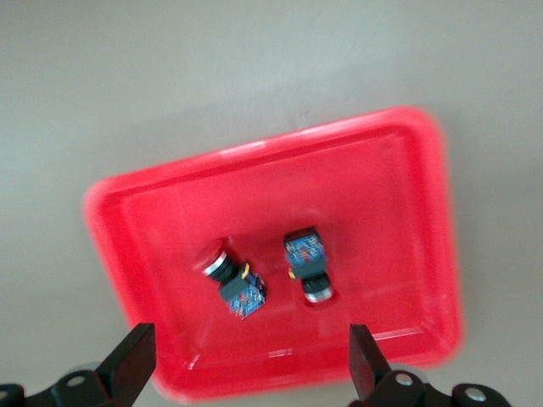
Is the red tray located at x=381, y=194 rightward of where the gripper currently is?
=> Yes
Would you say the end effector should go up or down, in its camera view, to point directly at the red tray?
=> In the picture, up.
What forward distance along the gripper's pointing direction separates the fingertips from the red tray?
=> Something like 17 cm.
